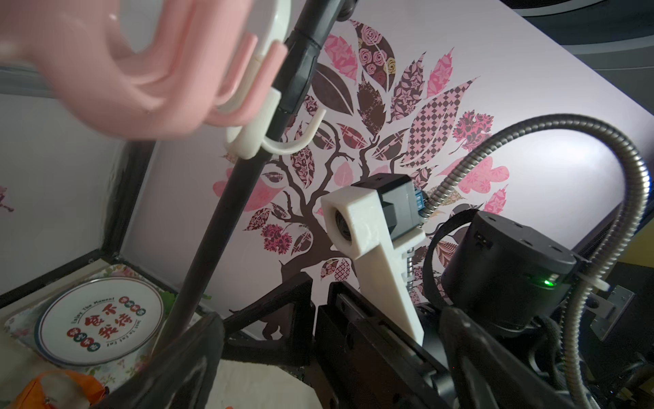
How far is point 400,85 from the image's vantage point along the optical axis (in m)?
0.510

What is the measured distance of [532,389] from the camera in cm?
5.7

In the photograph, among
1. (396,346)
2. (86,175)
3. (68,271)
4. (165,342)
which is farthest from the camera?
(68,271)

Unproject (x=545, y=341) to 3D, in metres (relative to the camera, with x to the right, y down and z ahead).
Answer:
(0.157, 0.098, 0.165)

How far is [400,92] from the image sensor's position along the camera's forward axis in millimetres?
514

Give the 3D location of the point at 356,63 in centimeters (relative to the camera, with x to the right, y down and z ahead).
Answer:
(6.0, -27.8, 50.9)

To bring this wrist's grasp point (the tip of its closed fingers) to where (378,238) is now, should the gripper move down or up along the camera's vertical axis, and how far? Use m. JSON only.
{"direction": "up", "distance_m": 0.030}

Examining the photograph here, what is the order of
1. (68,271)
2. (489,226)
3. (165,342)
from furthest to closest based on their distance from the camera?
(68,271) → (165,342) → (489,226)

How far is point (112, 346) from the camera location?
0.472 m

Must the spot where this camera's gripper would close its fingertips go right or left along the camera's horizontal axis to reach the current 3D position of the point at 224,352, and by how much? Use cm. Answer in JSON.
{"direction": "left", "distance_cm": 6.9}

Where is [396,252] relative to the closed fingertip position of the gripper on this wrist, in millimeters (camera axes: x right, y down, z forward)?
(37, -22, 30)

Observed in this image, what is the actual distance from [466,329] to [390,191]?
0.064m

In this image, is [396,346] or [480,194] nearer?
[396,346]

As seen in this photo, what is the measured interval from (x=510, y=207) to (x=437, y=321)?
52.1 centimetres

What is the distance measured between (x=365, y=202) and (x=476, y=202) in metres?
0.550

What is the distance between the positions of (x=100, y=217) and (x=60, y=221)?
0.334 ft

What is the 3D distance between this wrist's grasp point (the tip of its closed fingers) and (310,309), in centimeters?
9.6

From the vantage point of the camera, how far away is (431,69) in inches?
19.57

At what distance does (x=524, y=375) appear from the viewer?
6.1cm

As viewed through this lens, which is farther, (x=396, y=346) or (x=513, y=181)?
(x=513, y=181)

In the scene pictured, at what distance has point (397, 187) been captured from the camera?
123 millimetres

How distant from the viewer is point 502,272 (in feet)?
0.488

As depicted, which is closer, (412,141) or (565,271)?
(565,271)

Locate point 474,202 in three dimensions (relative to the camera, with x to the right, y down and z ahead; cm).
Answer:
(35.1, 1.4, 55.2)

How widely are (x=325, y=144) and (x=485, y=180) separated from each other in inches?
15.23

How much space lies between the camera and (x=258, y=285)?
0.670 metres

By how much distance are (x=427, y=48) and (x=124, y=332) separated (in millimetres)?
878
